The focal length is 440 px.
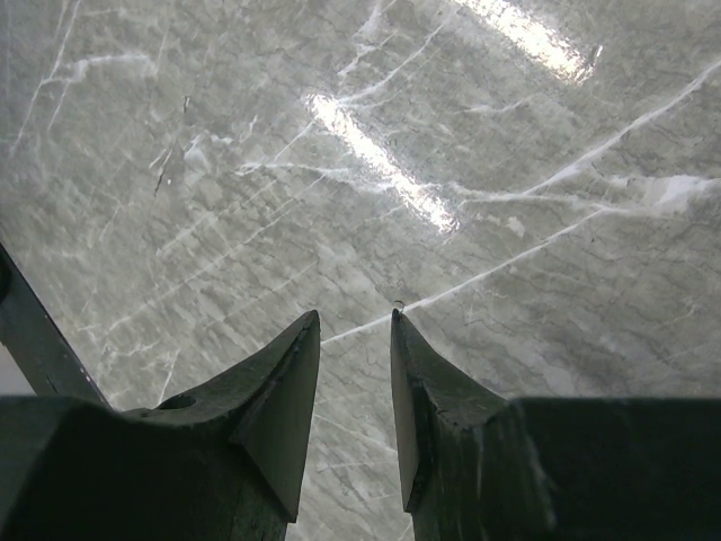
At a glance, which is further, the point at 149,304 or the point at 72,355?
the point at 72,355

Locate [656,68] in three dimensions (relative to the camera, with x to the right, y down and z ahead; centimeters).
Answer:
(9.6, -6.7, 14.7)

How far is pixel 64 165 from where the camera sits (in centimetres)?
36.9

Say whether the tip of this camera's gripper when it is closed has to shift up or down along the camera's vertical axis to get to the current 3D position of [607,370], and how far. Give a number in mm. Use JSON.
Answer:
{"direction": "down", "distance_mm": 22}

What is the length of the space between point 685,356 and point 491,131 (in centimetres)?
11.2

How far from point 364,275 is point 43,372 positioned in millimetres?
451

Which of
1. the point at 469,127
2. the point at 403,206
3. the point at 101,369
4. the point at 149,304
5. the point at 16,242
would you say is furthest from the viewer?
the point at 16,242

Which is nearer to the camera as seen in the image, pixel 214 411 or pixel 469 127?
pixel 214 411

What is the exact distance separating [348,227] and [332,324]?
0.057 metres

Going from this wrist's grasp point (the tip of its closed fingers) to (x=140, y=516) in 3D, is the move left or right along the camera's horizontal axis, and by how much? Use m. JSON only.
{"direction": "left", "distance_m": 0.018}

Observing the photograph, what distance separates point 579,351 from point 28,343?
0.563 metres

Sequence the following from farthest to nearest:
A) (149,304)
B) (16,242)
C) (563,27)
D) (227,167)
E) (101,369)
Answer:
1. (16,242)
2. (101,369)
3. (149,304)
4. (227,167)
5. (563,27)

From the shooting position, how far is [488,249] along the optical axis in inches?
7.53

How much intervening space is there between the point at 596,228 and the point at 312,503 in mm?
246

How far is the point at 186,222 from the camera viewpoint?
0.298 metres

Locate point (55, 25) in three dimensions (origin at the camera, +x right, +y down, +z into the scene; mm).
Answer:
(-237, -183, 331)

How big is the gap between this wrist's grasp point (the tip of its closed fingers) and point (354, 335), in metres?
0.094

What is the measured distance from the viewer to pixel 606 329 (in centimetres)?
17.3

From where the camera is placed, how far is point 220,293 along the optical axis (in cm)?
29.5

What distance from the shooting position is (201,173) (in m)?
0.279

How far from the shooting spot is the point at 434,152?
0.640ft

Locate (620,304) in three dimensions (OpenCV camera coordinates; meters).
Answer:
(0.096, 0.014, 0.168)

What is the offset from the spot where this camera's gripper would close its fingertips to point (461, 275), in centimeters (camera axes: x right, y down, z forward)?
(4.7, -1.5, 5.2)

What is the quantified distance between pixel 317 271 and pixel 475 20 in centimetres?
14.2

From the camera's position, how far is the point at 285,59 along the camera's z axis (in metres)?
0.226

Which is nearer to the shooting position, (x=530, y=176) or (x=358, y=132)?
(x=530, y=176)

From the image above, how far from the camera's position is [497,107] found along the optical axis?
177 millimetres
